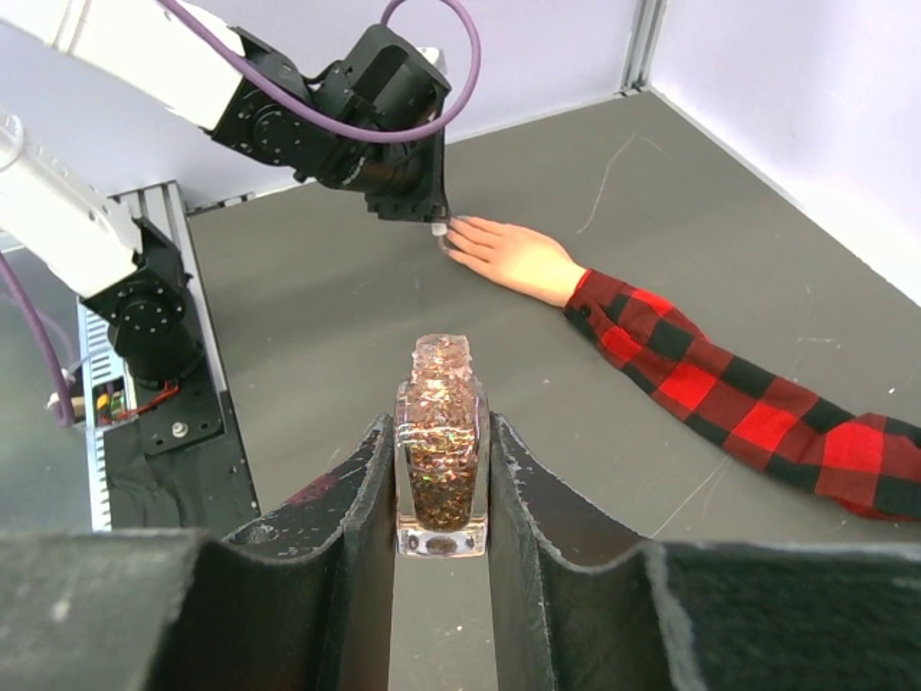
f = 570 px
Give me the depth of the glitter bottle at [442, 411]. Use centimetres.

11.9cm

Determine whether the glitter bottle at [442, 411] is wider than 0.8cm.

yes

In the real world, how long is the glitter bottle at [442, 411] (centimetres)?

5.3cm

